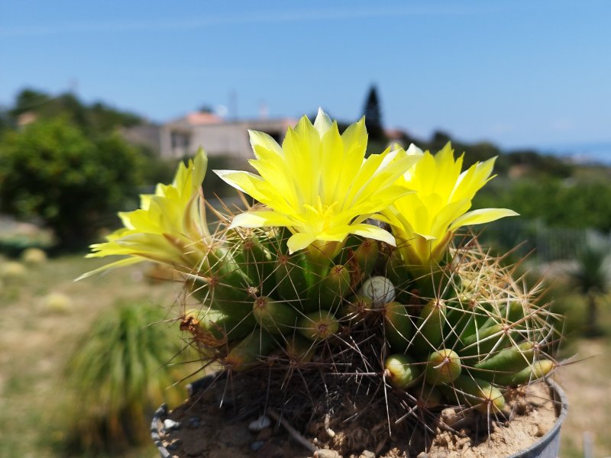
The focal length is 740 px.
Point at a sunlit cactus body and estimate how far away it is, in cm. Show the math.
Pixel: (348, 275)
Edges: (130, 214), (554, 337)
Size in pixels = √((554 − 130)² + (337 − 214)²) = 441 px
Actual size ≈ 13.7 cm
Depth = focal length × actual size ÷ size in pixels = 740 × 13.7 ÷ 441 = 23.0 cm
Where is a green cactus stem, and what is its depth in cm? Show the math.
Pixel: (215, 327)
Edges: (180, 323), (251, 330)
Size in pixels = √((251 − 180)² + (330 − 323)²) = 71 px
Actual size ≈ 2.3 cm
Depth = focal length × actual size ÷ size in pixels = 740 × 2.3 ÷ 71 = 24.0 cm
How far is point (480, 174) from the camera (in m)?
0.230
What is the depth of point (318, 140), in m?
0.224
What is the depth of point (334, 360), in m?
0.230
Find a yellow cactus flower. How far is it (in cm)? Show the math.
Pixel: (320, 185)
Edges: (222, 179), (407, 189)
Size in pixels = √((407 − 222)² + (189 − 179)²) = 185 px
Actual size ≈ 5.5 cm
Depth = focal length × actual size ÷ size in pixels = 740 × 5.5 ÷ 185 = 22.0 cm
